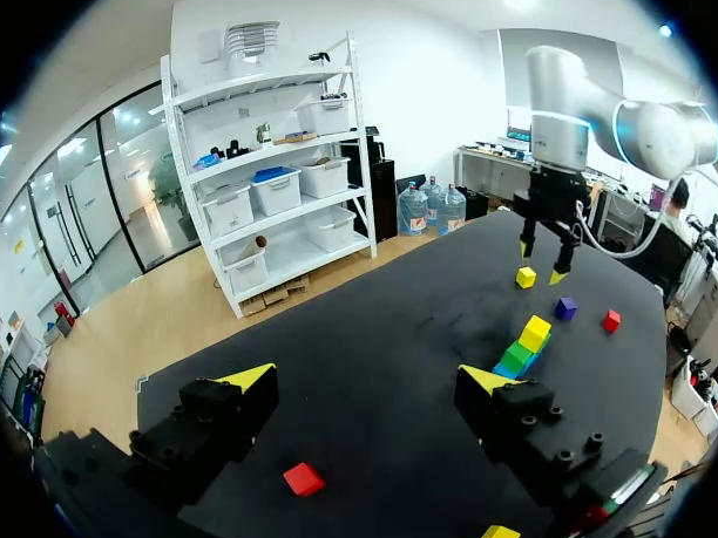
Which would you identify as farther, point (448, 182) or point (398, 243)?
point (448, 182)

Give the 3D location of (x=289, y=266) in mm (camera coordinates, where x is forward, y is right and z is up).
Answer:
(1608, -466, 18)

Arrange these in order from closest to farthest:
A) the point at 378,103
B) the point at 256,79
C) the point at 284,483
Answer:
1. the point at 284,483
2. the point at 256,79
3. the point at 378,103

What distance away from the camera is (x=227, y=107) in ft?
4.079

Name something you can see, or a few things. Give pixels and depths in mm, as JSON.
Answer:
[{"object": "red cube", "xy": [304, 479], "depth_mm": 180}]

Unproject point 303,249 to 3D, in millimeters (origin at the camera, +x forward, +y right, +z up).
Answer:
(1781, -409, 148)

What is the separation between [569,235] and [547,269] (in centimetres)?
27.1

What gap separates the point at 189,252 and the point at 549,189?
320.8cm

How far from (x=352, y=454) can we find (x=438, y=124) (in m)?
2.860

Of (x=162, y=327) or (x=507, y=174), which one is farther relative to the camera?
(x=507, y=174)

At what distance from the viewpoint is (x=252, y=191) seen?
133.5 cm

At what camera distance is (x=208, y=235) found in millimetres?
1186

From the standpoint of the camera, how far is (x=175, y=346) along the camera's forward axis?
4.189ft

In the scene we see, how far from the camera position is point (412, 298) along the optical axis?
444 mm

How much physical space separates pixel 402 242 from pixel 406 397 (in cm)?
187.0

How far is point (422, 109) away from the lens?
2.113 metres

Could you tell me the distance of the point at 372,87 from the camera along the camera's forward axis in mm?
1816

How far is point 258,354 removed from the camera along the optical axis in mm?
364
